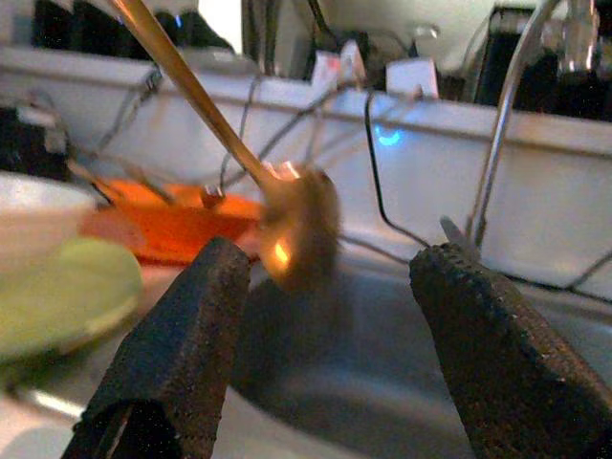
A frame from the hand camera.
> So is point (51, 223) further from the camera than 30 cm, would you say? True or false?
false
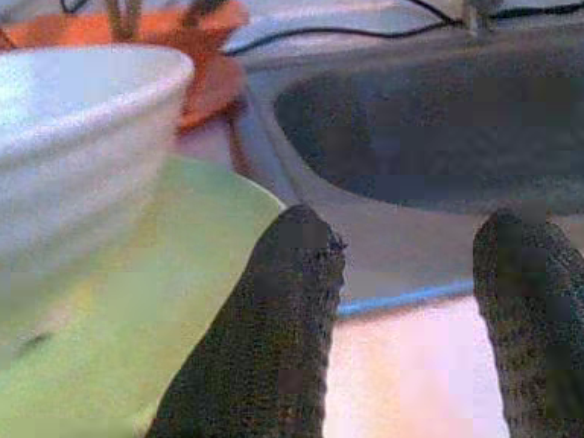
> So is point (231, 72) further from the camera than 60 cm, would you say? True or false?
false
